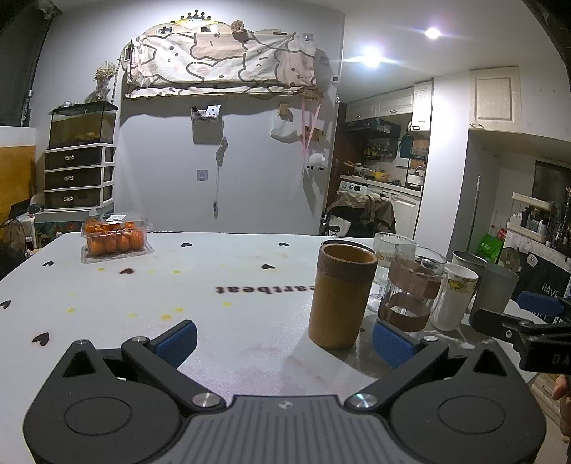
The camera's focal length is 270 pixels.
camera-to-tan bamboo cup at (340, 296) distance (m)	0.297
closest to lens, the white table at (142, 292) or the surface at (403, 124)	white table at (142, 292)
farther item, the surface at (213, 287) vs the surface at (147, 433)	surface at (213, 287)
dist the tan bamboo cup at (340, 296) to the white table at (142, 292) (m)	0.312
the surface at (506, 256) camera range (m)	1.276
